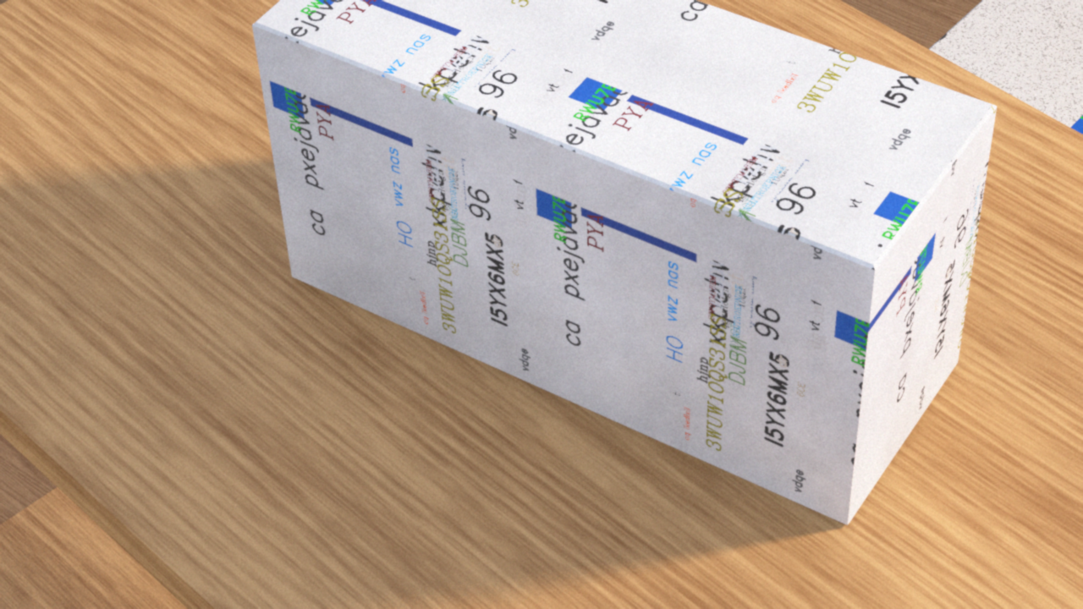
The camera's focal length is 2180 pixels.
Measured from the camera, the point at [111, 256] is 635 millimeters away.
Measured from the camera, the box at [640, 215] is 523 millimeters away.
Measured from the camera, the point at [1037, 493] is 562 millimeters away.
Measured from the camera, the point at [235, 277] is 628 millimeters away.
Measured from the camera, the point at [704, 109] is 531 millimeters away.
